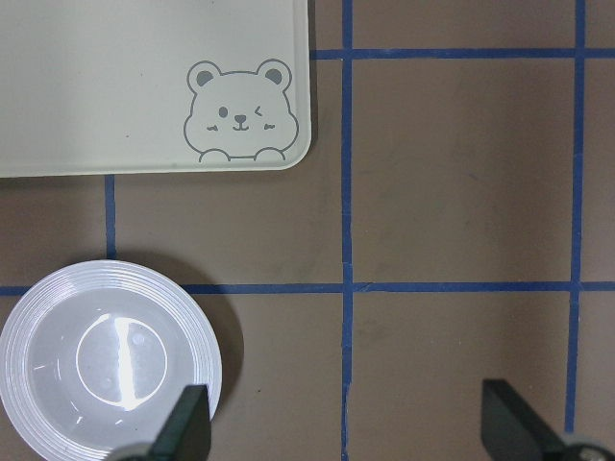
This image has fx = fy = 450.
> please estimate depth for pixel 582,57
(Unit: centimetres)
44.8 centimetres
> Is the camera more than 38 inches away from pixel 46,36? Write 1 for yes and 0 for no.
0
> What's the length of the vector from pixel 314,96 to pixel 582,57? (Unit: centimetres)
27.3 centimetres
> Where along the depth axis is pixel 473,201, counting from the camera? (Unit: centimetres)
45.8 centimetres
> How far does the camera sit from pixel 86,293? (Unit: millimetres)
442 millimetres
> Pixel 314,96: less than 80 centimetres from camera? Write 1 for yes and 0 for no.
1
